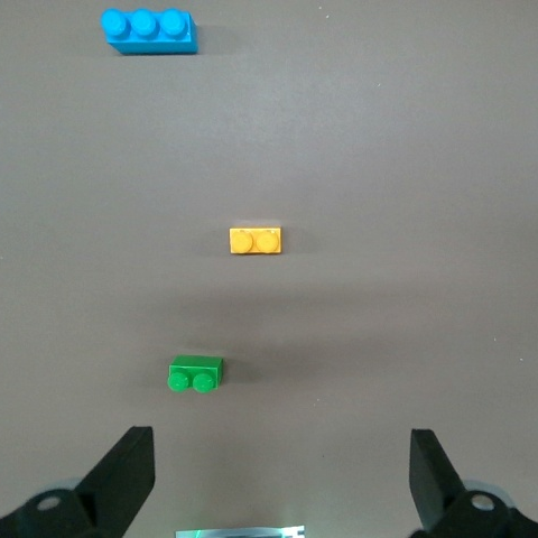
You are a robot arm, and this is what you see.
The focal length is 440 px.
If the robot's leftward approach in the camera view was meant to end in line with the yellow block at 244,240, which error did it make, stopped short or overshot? Stopped short.
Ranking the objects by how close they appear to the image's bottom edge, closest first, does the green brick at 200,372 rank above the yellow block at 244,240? Yes.
